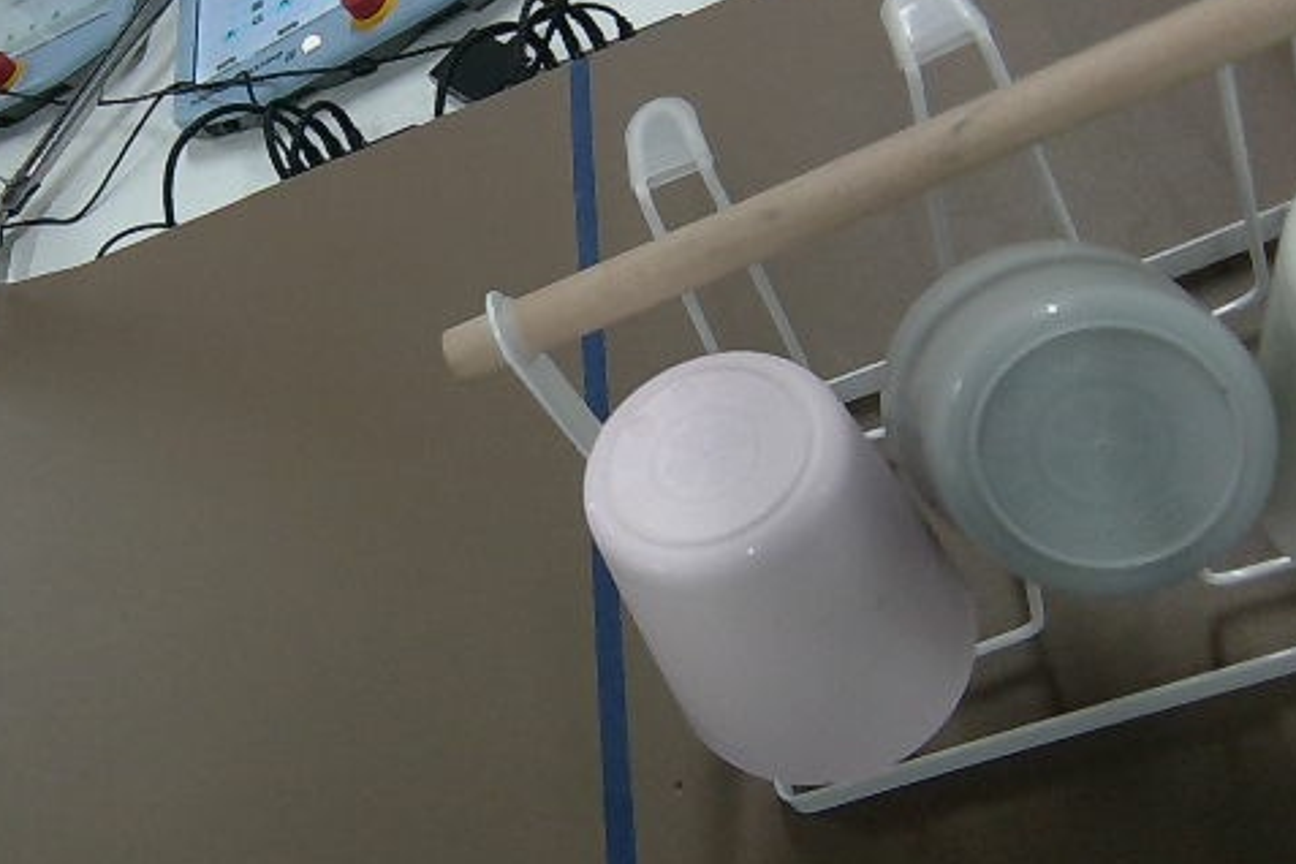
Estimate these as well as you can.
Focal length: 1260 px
Work out how long the cup at x=797, y=604 is. In mm, please. Digits only. 102
Grasp planning: width of the cup at x=797, y=604? In mm, please. Digits only. 63
